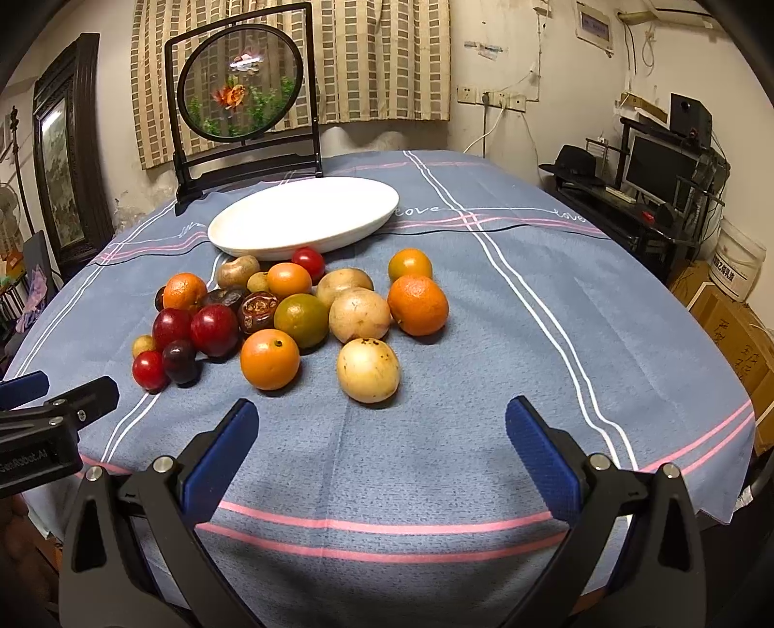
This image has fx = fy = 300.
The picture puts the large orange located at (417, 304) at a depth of one hundred ninety-one millimetres.
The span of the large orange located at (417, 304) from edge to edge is thirty-seven millimetres.
